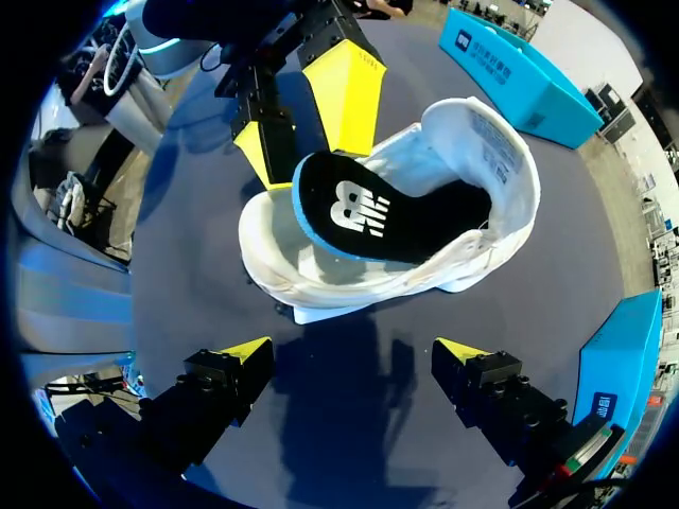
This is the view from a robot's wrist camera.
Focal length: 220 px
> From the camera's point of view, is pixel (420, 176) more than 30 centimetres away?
No.
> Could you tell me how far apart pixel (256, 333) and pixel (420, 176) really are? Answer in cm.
19
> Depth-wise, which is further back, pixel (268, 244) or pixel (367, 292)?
pixel (367, 292)
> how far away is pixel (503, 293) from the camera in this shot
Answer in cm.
21
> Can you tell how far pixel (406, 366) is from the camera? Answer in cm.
19
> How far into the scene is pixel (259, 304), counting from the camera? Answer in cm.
20
